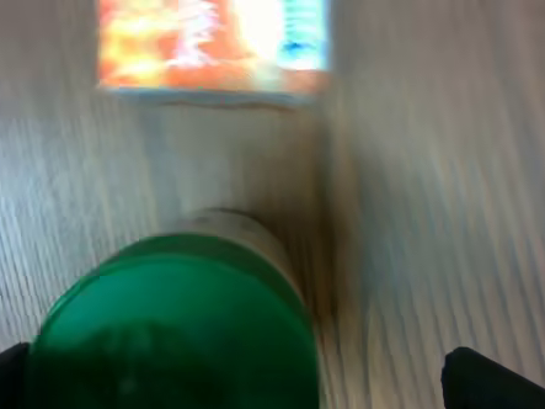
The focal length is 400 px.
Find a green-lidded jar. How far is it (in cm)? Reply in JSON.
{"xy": [174, 359], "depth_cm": 7.6}
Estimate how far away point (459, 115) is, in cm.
15.7
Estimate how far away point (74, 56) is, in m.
0.16
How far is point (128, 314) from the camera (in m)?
0.08
